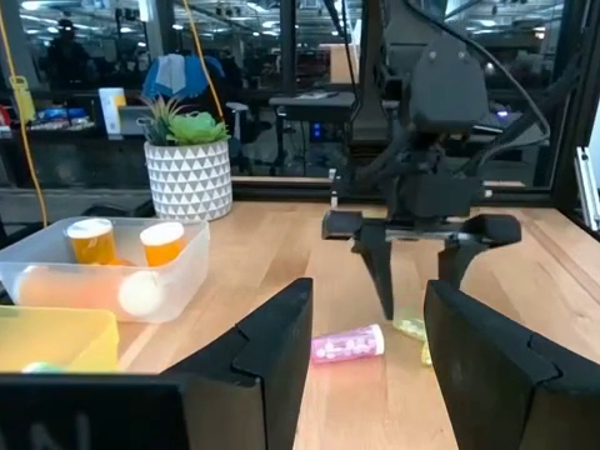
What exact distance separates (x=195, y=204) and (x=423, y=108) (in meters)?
0.454

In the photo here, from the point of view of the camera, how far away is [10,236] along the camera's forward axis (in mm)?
2603

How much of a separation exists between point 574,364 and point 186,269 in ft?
1.326

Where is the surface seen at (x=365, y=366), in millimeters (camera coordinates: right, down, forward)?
(57, 122, 344)

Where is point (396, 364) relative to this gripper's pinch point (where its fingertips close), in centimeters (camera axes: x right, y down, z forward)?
(6.5, 10.1, 23.7)

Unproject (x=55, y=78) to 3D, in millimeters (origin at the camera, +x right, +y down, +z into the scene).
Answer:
(-1928, -1164, 3362)

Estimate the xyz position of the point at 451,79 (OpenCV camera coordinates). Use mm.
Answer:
(120, -115, 311)

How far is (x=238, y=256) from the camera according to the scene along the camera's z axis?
0.553 metres

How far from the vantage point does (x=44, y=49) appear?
3300 millimetres

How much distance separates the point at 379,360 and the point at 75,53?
377.0cm

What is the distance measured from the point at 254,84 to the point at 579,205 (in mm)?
2961

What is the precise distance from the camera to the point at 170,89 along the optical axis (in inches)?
114.31

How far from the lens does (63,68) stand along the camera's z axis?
10.955 feet

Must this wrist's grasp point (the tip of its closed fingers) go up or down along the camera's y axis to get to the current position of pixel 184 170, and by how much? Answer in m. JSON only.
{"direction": "up", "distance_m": 0.105}

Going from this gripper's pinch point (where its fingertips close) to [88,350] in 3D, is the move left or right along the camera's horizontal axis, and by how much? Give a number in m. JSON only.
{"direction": "left", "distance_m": 0.160}

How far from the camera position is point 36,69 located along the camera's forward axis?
10.956 feet

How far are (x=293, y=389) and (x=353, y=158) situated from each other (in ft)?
2.238

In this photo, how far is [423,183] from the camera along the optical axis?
32.9cm

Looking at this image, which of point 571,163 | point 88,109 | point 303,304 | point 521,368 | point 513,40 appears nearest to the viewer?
point 521,368

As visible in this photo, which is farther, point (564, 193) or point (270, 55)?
point (270, 55)

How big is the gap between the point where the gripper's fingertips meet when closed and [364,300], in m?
0.343

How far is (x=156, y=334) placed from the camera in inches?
15.65

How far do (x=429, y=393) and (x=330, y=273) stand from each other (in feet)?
0.703

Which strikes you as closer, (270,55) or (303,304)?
(303,304)

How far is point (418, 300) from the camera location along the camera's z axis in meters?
0.438

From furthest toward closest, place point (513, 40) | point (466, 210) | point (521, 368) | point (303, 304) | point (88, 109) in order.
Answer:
point (513, 40), point (88, 109), point (466, 210), point (303, 304), point (521, 368)

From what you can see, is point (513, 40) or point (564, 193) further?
point (513, 40)
